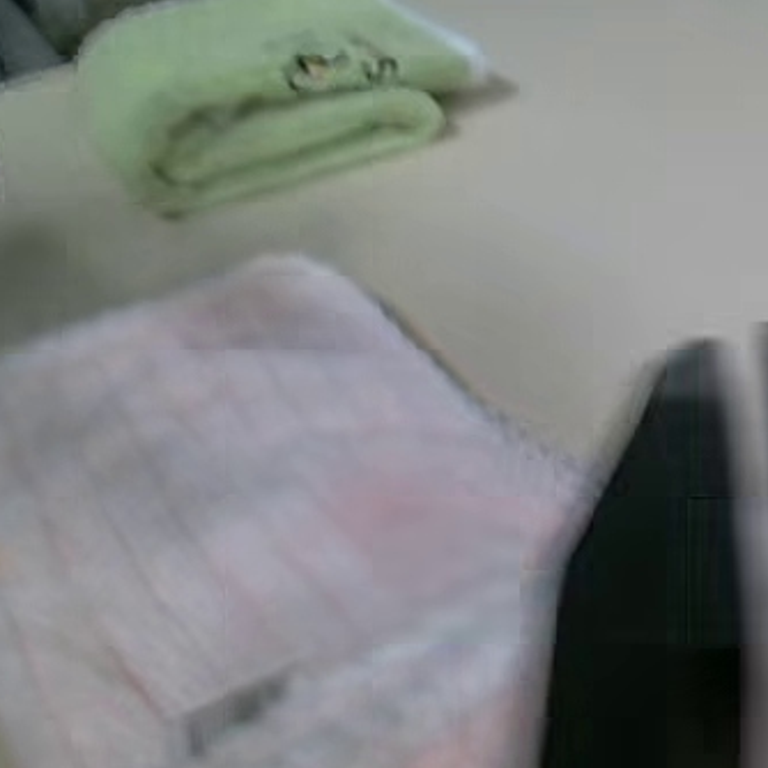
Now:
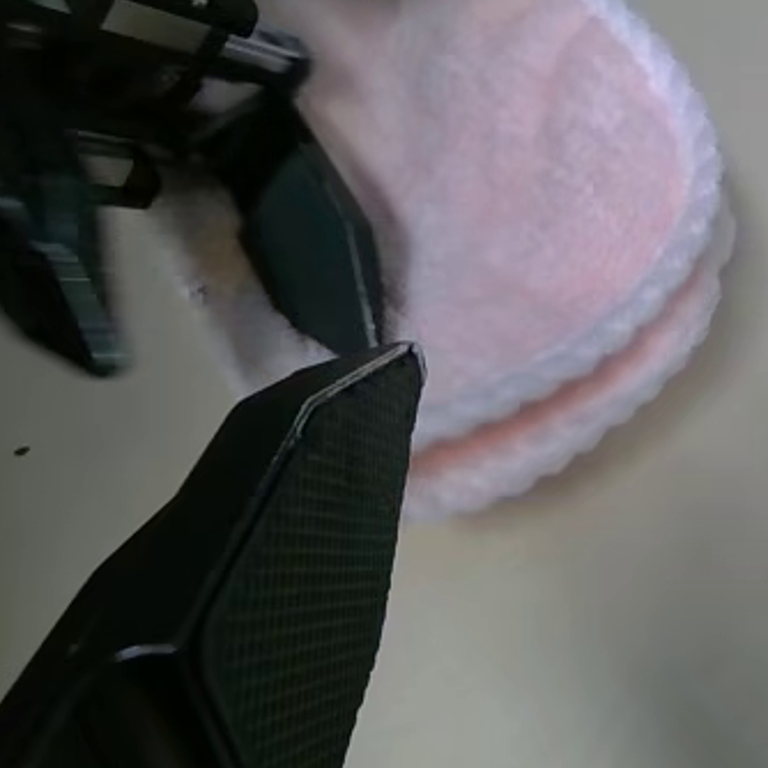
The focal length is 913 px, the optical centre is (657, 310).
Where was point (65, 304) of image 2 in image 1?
out of view
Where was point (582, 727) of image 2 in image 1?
out of view
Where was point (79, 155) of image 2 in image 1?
out of view
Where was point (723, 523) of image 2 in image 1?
out of view
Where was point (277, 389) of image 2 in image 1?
on the gripper
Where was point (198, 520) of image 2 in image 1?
on the gripper
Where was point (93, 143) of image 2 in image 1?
out of view
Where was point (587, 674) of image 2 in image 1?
out of view
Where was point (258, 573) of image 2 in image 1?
on the gripper
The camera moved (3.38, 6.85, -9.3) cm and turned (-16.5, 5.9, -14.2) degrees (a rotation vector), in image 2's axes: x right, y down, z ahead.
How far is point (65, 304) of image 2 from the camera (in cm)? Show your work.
Same point in image 1: out of view, so can't triangulate
Depth by eye ≈ 12.4 cm
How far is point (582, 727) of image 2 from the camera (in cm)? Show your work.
Same point in image 1: out of view, so can't triangulate
Depth by eye ≈ 18.1 cm
